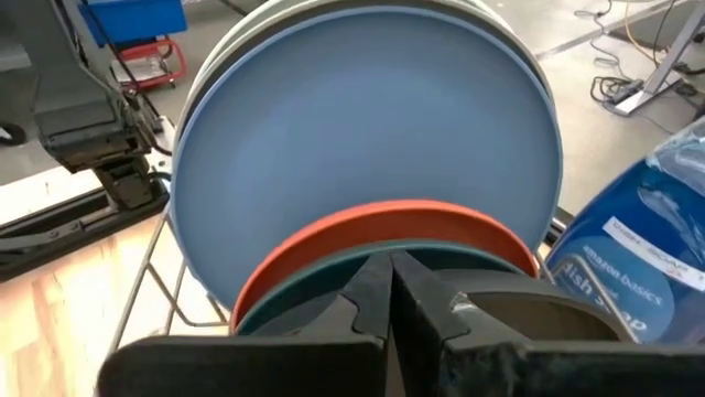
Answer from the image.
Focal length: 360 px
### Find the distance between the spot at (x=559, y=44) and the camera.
217 cm.

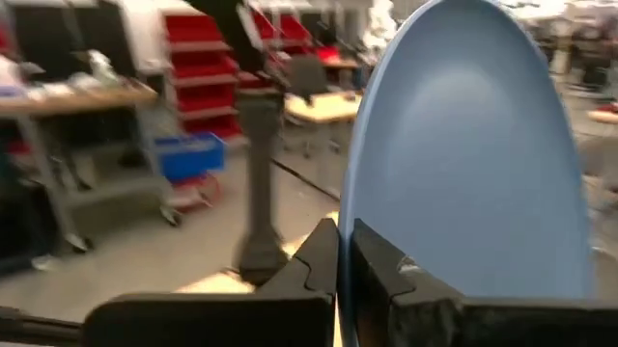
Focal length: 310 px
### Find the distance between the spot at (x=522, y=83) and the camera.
17 cm.

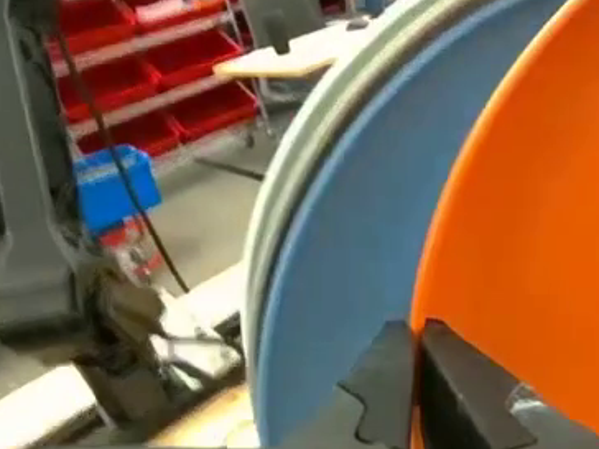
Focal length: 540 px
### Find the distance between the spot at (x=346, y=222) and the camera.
15 cm.

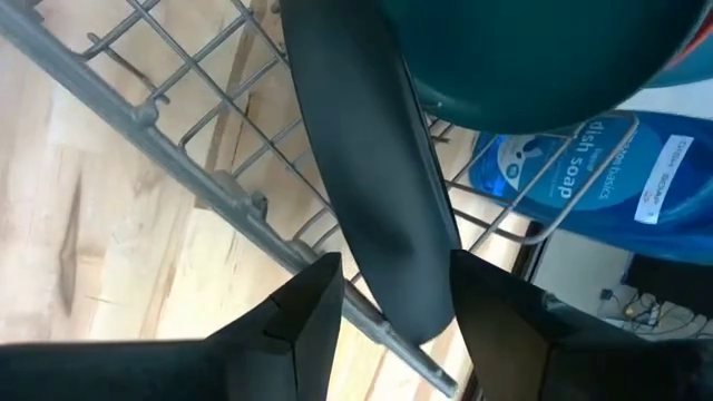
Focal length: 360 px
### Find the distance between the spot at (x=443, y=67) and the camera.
25 cm.

